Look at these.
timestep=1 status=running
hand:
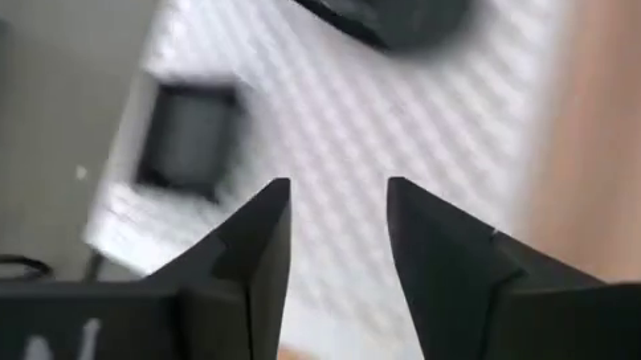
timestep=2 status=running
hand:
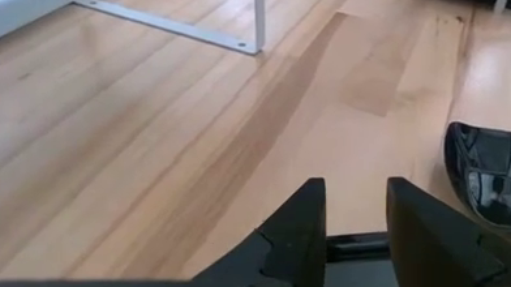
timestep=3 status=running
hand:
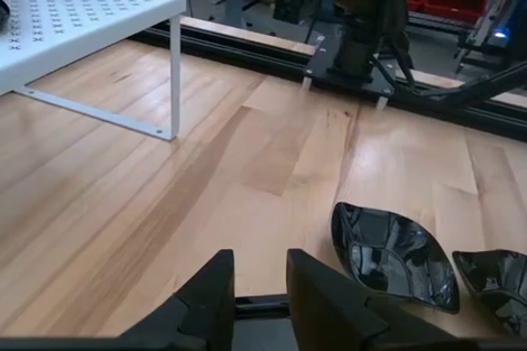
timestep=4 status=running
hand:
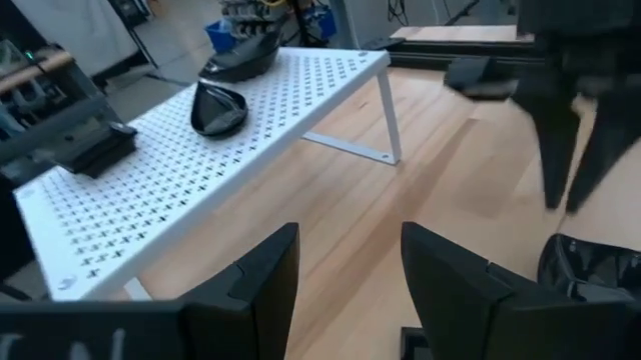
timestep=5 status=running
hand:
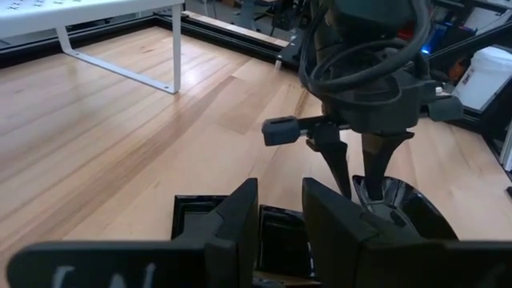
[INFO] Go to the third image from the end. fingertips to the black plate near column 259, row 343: 12.3 centimeters.
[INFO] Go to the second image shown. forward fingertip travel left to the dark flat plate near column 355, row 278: 8.3 centimeters.
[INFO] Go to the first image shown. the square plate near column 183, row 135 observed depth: 21.1 centimeters.
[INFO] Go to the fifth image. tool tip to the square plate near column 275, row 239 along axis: 8.6 centimeters.
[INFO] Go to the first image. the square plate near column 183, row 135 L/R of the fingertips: Left.
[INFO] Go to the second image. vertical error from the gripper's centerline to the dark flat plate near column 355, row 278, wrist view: Down: 9.3 centimeters.
